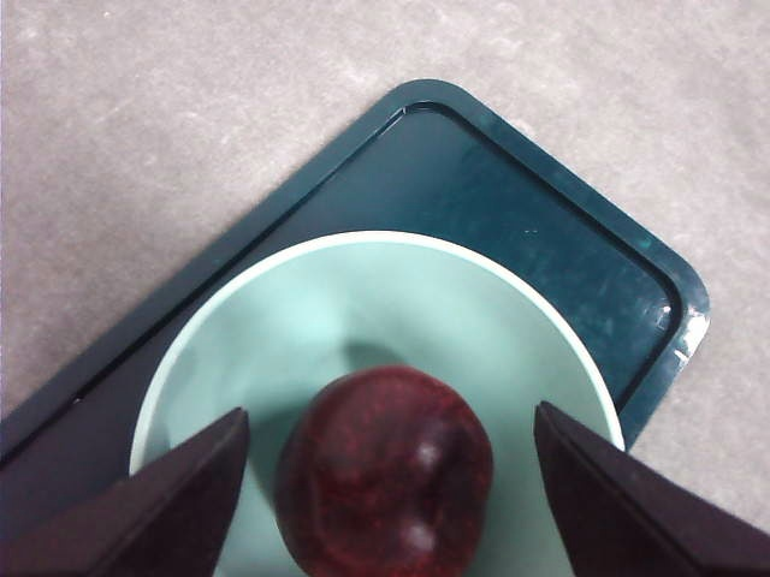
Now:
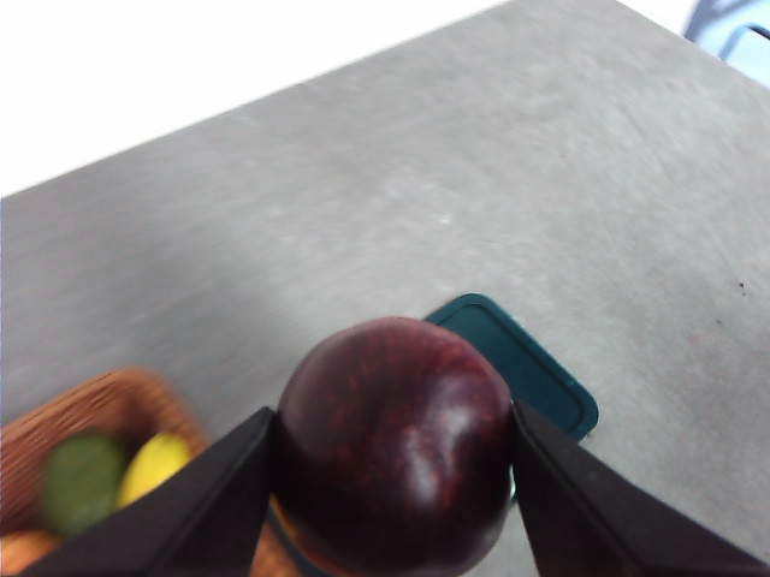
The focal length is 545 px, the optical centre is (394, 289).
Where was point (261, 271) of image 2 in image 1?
out of view
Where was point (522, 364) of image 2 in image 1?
[541, 218]
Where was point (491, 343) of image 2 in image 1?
[472, 181]
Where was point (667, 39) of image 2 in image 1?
out of view
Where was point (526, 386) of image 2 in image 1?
[555, 262]
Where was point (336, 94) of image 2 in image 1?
out of view
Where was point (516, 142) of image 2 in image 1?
out of view
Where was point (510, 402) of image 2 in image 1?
on the gripper
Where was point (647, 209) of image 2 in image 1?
out of view
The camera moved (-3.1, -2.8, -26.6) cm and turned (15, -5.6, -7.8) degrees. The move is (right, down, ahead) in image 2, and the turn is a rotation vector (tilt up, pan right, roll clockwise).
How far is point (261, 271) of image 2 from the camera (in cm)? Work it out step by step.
In image 1: out of view, so can't triangulate
Estimated depth ≈ 52.6 cm
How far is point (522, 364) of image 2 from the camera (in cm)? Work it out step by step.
In image 1: (541, 218)
Lens distortion: small
Corrected for the turn = (541, 218) rotated by (-15, 5.6, 7.8) degrees = (600, 386)
Disparity in x = 600 - 522 = 78 px
Pixels from centre = 600 - 394 = 206 px
Depth = (focal length * move right - pixels from centre * move ahead) / disparity = (545 * (-3.1) - 206 * (-26.6)) / 78 = (-1689.5 - (-5479.6)) / 78 = 3790.1 / 78 = 48.6 cm
